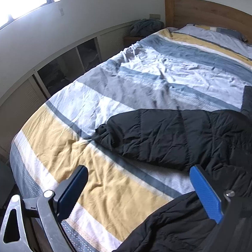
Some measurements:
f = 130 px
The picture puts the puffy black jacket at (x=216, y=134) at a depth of 33.7cm.
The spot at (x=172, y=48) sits 86.8cm from the camera.
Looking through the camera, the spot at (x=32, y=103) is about 110.4cm away.
